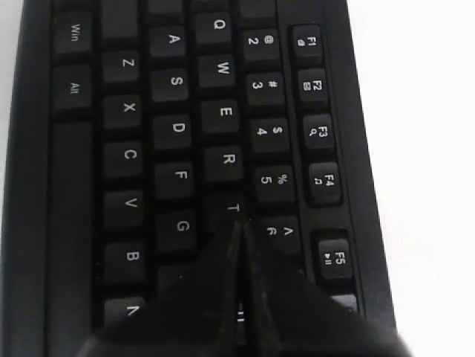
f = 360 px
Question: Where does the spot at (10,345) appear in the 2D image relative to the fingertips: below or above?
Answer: below

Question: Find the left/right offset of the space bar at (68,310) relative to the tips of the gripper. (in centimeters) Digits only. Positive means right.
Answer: -6.1

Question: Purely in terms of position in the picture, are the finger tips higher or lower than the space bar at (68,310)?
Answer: higher

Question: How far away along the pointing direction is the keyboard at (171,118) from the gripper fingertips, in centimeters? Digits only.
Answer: 3.9

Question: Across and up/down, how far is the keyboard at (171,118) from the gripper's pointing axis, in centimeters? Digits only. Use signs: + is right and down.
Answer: (-2.7, -4.0)

